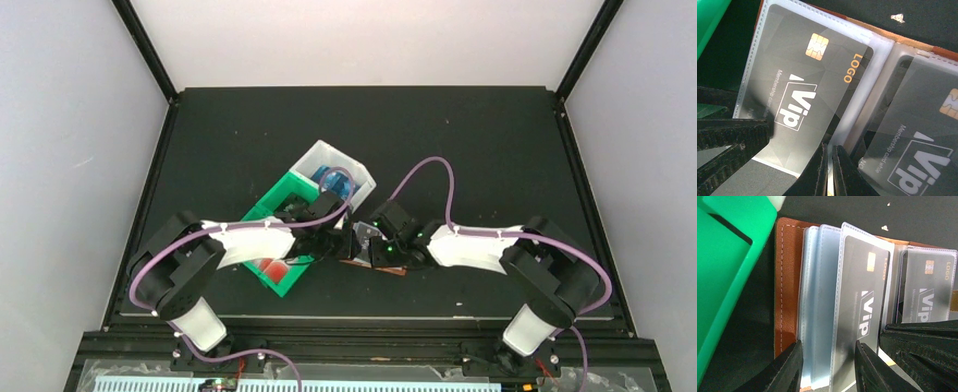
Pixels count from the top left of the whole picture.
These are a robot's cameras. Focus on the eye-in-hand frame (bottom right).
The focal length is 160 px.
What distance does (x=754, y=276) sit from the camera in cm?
8.5

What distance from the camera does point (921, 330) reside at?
10.8cm

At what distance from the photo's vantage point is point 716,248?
4.7 centimetres

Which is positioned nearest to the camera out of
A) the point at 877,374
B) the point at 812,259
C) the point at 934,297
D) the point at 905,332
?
the point at 877,374

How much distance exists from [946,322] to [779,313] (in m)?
0.105

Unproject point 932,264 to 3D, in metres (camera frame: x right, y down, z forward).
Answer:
(0.087, -0.026, 0.132)

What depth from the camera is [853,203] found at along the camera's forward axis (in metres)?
0.106

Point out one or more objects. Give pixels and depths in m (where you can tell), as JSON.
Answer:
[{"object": "fanned clear sleeves", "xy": [817, 297]}, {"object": "green-and-white tray", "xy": [725, 286], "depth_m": 0.051}, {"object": "brown leather card holder", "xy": [784, 290], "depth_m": 0.088}]

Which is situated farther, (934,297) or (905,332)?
(934,297)

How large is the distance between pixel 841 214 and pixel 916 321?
0.104 m

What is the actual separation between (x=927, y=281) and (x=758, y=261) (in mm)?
130

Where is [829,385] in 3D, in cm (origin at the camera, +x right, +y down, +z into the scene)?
(0.1, 5.0, 8.8)

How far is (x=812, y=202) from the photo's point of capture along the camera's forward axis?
0.310 feet

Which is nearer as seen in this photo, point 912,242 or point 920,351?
point 920,351

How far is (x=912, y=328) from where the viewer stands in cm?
11.1

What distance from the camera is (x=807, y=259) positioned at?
84mm

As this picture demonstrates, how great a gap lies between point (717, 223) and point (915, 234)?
0.143m

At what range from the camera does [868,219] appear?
11.3 centimetres
